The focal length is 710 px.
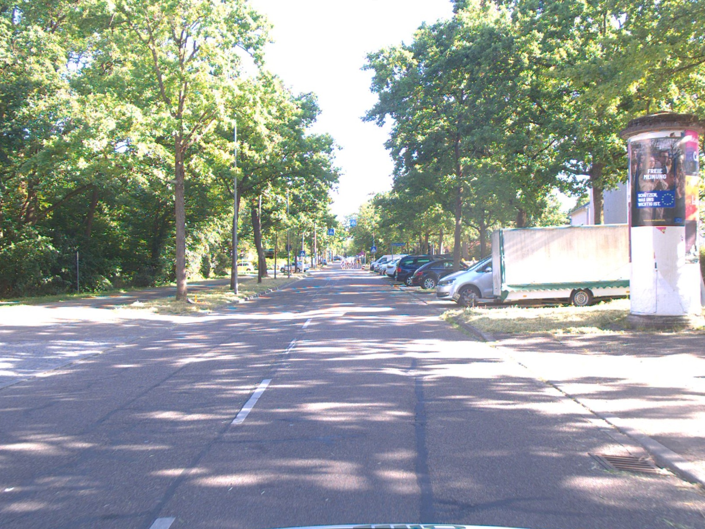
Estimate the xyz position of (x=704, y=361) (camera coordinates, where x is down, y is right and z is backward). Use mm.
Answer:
(1400, 5340, -10646)

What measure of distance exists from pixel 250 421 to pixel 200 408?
3.54 ft

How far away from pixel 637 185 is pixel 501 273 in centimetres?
603

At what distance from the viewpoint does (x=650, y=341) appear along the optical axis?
12688 millimetres

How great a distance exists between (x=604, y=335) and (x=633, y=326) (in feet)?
3.37

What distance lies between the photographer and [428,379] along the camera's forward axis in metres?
9.45

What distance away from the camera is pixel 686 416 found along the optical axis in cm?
705

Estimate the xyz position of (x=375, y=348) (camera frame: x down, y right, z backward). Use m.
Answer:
(1.43, 0.41, -12.75)

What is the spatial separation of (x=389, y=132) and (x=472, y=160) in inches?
343

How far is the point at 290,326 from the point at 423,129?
2004 centimetres

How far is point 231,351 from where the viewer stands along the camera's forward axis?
13.2 metres

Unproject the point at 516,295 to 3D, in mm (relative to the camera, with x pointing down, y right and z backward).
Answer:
(841, 4639, -20020)

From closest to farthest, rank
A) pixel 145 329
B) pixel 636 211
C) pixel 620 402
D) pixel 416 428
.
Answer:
pixel 416 428
pixel 620 402
pixel 636 211
pixel 145 329

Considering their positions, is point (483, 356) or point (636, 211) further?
point (636, 211)

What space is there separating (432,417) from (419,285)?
28905mm

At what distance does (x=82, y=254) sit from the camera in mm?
38673

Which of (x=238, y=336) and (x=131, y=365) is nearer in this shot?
(x=131, y=365)

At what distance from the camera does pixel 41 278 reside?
3413cm

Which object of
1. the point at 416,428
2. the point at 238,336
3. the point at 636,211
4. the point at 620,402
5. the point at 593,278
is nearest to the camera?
the point at 416,428

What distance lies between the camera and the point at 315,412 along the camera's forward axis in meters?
7.35

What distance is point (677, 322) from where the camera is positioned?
45.5ft

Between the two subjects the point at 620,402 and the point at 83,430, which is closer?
the point at 83,430

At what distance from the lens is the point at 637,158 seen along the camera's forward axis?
1444cm
